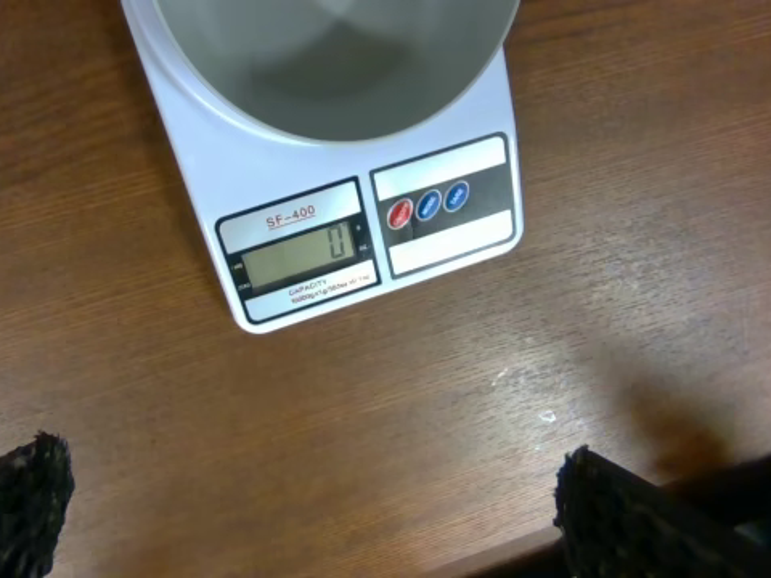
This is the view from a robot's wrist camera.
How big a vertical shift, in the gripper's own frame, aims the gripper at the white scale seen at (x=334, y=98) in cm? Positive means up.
5.0

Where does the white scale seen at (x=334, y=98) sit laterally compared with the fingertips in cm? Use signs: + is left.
-0.5

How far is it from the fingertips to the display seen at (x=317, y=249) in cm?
16.0

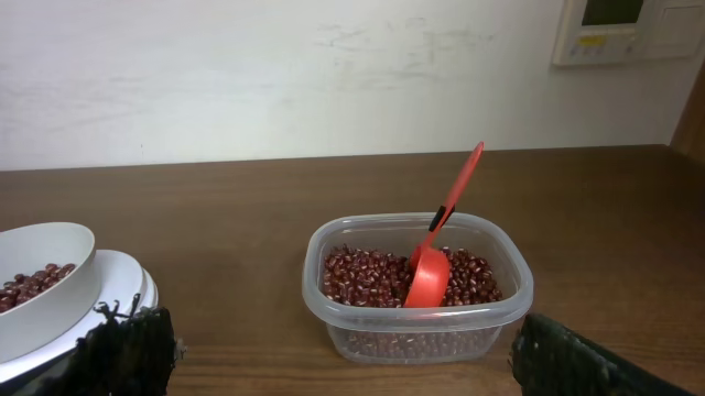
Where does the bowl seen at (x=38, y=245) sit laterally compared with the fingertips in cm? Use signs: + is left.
27.0

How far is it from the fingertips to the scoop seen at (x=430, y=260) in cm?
18.7

